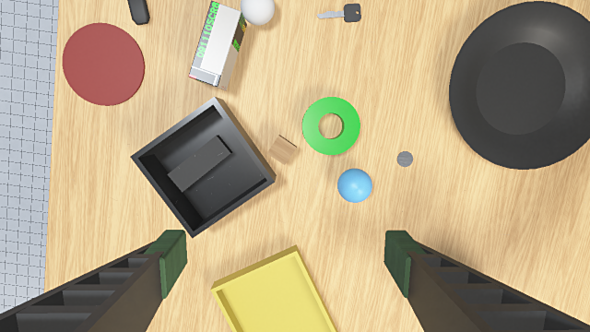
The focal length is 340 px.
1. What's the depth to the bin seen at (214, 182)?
43.9 centimetres or so.
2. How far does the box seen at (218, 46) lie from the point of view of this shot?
Looks like 37.1 centimetres.
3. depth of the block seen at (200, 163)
It's roughly 42.0 centimetres from the lens.
